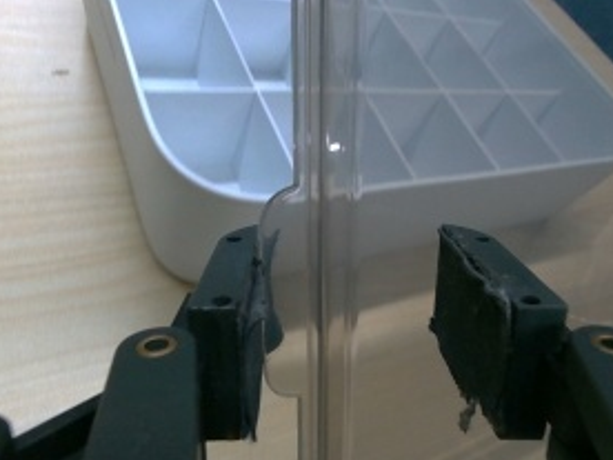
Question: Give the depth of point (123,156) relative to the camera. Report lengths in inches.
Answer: 10.0 in

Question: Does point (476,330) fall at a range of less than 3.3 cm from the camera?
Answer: no

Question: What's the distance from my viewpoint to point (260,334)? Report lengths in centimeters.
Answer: 8.0 cm

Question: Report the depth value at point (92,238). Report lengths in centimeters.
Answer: 22.2 cm

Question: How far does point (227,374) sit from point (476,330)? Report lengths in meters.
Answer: 0.041 m

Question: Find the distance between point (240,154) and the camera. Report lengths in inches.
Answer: 9.8 in

